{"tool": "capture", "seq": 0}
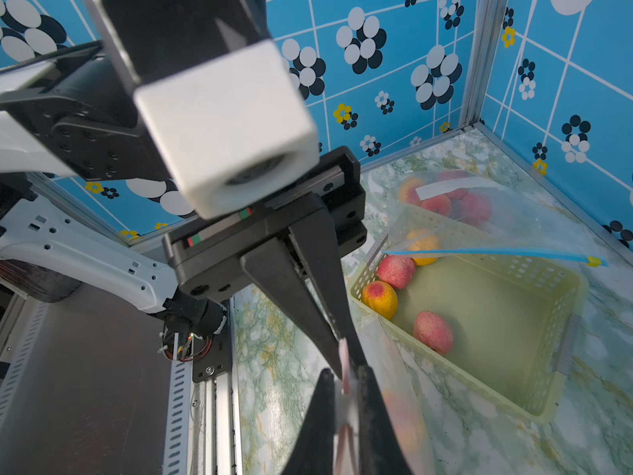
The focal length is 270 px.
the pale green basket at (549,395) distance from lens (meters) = 0.296
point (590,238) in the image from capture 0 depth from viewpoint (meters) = 0.462
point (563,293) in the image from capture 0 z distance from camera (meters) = 0.379
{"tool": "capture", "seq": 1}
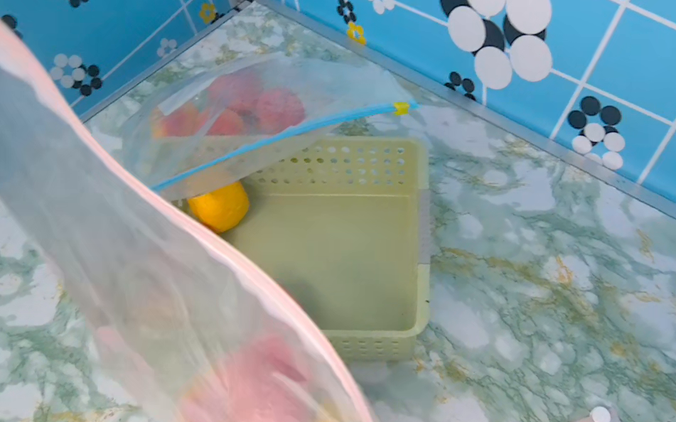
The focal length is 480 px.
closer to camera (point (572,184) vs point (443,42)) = point (572,184)
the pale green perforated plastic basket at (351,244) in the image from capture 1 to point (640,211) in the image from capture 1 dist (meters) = 0.336
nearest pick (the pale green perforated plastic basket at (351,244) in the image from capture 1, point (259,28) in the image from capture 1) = pale green perforated plastic basket at (351,244) in the image from capture 1
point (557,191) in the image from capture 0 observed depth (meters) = 0.524
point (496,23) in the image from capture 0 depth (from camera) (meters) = 0.541
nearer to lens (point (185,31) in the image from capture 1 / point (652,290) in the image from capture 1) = point (652,290) in the image from capture 1
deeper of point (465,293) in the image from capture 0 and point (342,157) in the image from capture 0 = point (465,293) in the image from capture 0
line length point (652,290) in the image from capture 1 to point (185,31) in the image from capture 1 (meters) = 0.750
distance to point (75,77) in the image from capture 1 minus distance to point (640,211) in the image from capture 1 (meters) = 0.192
